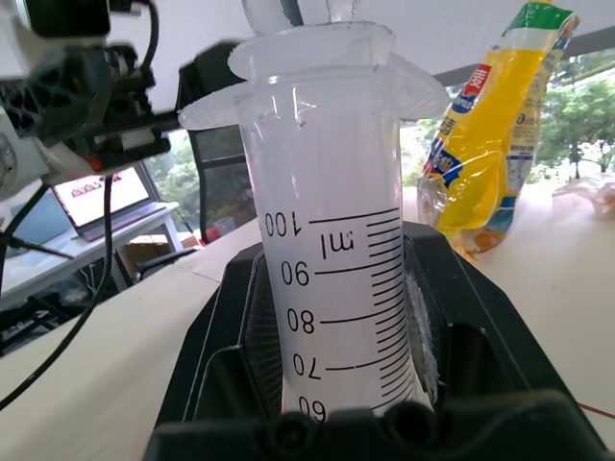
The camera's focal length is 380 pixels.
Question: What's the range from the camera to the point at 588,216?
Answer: About 455 millimeters

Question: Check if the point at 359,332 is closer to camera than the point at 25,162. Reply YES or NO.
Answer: YES

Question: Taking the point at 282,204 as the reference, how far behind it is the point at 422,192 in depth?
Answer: About 330 millimeters

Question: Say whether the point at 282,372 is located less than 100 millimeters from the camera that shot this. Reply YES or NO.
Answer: YES

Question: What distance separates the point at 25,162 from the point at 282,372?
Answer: About 228 millimeters

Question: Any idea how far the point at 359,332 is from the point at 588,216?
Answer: About 505 millimeters

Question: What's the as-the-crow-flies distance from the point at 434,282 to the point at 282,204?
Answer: About 33 millimeters

